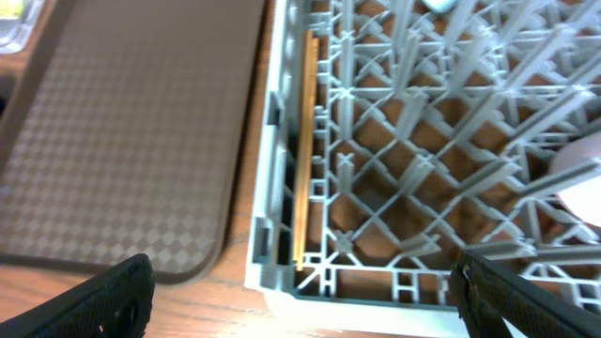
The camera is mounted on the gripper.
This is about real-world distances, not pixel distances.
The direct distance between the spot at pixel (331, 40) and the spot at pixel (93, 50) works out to 31.3 cm.
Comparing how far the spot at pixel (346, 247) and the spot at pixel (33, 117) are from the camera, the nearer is the spot at pixel (346, 247).
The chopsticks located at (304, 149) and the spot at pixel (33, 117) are 34.9 cm apart.
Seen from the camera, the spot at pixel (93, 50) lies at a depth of 39.9 cm.
